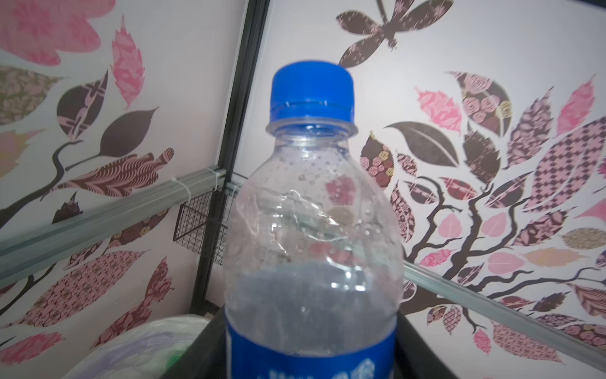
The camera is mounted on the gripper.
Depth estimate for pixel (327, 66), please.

6.5 cm

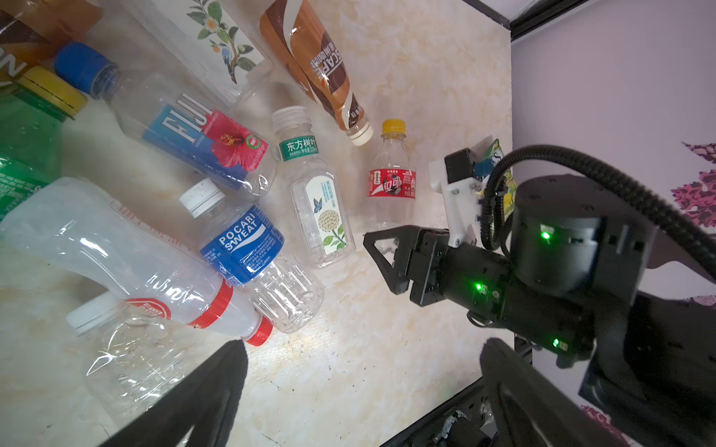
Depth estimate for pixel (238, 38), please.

21.7 cm

